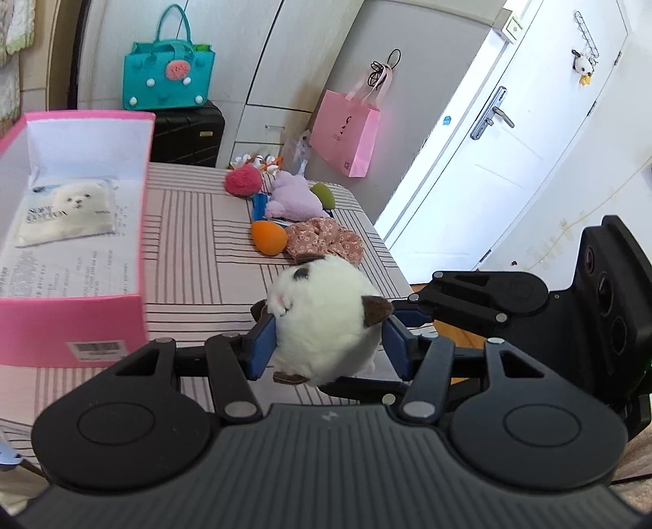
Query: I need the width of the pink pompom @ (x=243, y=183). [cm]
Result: Around 6.1 centimeters across.
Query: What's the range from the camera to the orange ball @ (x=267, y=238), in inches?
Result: 14.6 inches from the camera.
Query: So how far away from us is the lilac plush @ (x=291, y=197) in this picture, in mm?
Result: 418 millimeters, roughly.
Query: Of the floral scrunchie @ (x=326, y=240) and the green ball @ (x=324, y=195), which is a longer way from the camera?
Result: Probably the green ball.
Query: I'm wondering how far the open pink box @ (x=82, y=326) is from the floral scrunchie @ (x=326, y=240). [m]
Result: Around 0.310 meters, point to point.
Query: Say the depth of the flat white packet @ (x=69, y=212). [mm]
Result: It's about 257 millimeters away.
